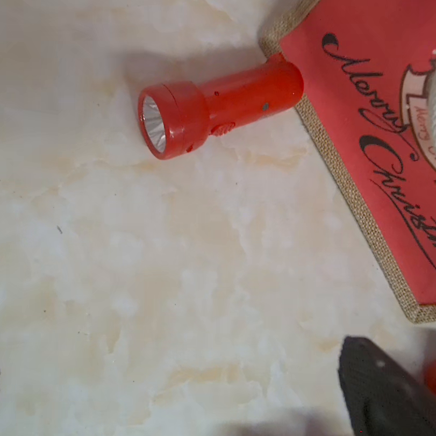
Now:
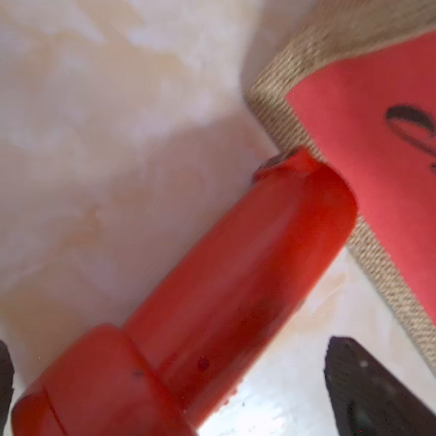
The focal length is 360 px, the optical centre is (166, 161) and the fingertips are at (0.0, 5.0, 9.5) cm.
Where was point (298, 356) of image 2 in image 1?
[272, 178]
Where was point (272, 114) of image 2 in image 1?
[271, 50]
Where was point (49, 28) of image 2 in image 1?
out of view
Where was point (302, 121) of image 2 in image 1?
[286, 55]
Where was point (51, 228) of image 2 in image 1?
[162, 63]
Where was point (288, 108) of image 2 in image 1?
[278, 47]
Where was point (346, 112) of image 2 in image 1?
[307, 49]
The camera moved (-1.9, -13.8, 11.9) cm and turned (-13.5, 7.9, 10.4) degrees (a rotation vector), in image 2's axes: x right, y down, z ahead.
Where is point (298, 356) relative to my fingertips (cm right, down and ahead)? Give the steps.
Same point in image 1: (272, 178)
Lens distortion: small
Corrected for the turn = (272, 178) rotated by (13.5, -7.9, -10.4) degrees = (215, 78)
Parallax in y = 78 − 356 = -278 px
Pixels from centre = 78 − 161 = -83 px
Depth = (focal length × move down − pixels from centre × move ahead) ÷ parallax = (360 × (-13.8) − (-83) × 11.9) ÷ (-278) = (-4968 − (-987.7)) ÷ (-278) = -3980.3 ÷ (-278) = 14.3 cm
Right of the camera ≈ 5.3 cm
Down from the camera ≈ 7.3 cm
Offset = (right, down, depth) − fingertips = (5.3, 7.3, 14.3) − (0.0, 5.0, 9.5) = (5.3, 2.3, 4.8) cm
Between the fingers? no
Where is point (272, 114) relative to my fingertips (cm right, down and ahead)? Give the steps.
Same point in image 1: (271, 50)
Lens distortion: small
Corrected for the turn = (271, 50) rotated by (13.5, -7.9, -10.4) degrees = (196, -62)
Parallax in y = -62 − 114 = -176 px
Pixels from centre = -62 − 161 = -223 px
Depth = (focal length × move down − pixels from centre × move ahead) ÷ parallax = (360 × (-13.8) − (-223) × 11.9) ÷ (-176) = (-4968 − (-2653.7)) ÷ (-176) = -2314.3 ÷ (-176) = 13.1 cm
Right of the camera = (x − centre x) × depth ÷ focal length = (272 − 166) × 13.1 ÷ 360 = 3.9 cm
Down from the camera = (y − centre y) × depth ÷ focal length = (114 − 161) × 13.1 ÷ 360 = -1.7 cm
Offset = (right, down, depth) − fingertips = (3.9, -1.7, 13.1) − (0.0, 5.0, 9.5) = (3.9, -6.7, 3.6) cm
Between the fingers? no
